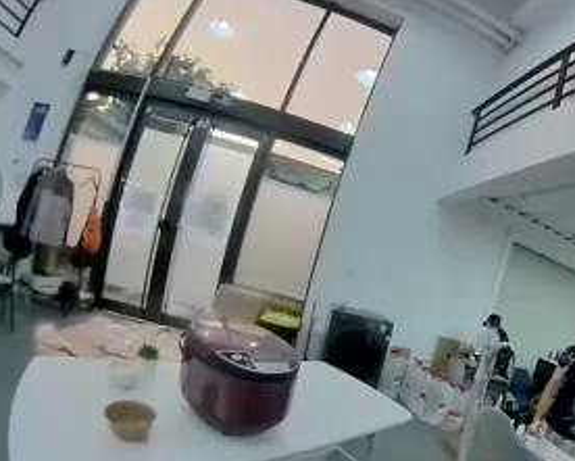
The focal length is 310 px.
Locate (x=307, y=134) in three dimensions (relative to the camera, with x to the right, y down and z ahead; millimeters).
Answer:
(199, -1156, 4003)

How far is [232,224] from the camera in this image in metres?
4.00

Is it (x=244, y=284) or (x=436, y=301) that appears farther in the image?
(x=244, y=284)

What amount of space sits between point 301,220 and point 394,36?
2681mm

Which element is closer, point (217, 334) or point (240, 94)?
point (217, 334)

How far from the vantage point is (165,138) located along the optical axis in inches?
161.75

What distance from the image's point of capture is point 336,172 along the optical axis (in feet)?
13.19

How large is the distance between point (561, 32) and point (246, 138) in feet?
12.18

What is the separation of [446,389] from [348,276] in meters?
1.67

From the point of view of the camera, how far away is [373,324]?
2736 millimetres

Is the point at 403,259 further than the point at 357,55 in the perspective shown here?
No

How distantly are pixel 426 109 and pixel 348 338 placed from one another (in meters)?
2.94

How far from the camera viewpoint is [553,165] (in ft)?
5.82

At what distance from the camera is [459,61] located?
3745 millimetres

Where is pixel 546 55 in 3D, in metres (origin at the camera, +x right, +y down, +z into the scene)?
(2.455, -2.104, 2.543)

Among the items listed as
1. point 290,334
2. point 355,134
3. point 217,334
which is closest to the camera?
point 217,334

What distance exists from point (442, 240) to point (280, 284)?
6.751 ft

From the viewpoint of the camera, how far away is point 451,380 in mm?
2986

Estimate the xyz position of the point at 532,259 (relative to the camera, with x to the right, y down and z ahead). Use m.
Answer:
(3.341, 0.252, 3.511)

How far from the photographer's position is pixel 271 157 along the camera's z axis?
407.5 centimetres

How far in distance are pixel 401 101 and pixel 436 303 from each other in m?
2.56

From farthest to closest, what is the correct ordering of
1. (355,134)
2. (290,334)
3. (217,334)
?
(355,134) > (290,334) > (217,334)

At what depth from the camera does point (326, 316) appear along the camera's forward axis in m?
3.25
